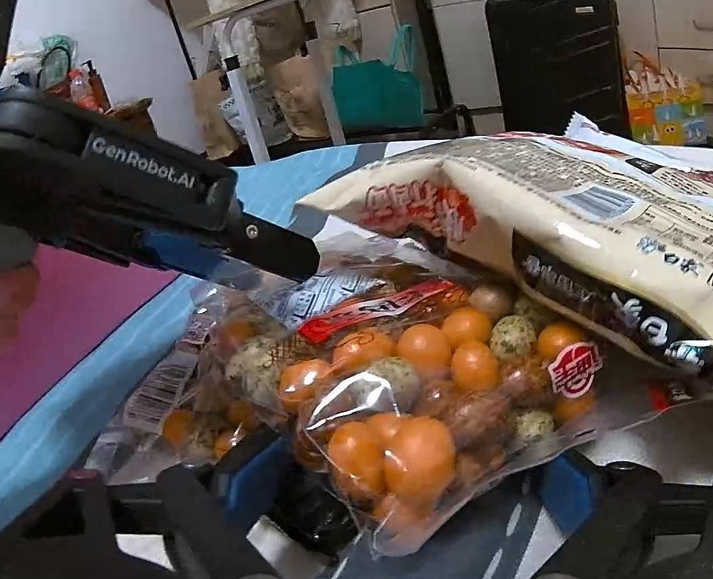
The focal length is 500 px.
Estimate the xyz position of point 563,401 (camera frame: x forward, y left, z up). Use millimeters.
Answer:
(129, -57, -31)

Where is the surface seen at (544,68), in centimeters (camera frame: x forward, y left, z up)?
(124.8, -50.7, 62.6)

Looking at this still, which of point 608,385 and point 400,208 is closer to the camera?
point 608,385

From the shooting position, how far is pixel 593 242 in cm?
11.7

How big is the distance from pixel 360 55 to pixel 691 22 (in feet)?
3.809

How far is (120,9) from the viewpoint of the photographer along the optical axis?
4.997 feet

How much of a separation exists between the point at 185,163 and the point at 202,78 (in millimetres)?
1846

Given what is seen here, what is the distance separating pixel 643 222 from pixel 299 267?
0.120 meters

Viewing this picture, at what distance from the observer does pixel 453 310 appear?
0.152 meters

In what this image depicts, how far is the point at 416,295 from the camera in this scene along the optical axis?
164mm

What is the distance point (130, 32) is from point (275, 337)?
1922 millimetres

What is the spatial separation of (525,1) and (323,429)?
1.392 meters

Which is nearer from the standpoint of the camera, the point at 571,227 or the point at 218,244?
the point at 571,227

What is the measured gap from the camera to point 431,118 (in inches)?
63.69

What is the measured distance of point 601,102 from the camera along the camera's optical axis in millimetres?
1237

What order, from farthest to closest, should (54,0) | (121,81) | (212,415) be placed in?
(121,81) → (54,0) → (212,415)

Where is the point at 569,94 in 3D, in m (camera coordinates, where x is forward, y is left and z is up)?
(1.260, -0.584, 0.562)

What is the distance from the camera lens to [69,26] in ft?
4.482

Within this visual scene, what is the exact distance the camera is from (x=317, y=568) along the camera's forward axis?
13.3 cm

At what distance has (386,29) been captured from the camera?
1.641m

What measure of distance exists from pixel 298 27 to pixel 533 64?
77.1cm

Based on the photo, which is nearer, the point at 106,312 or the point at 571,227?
the point at 571,227

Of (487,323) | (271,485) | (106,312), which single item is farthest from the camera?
(106,312)
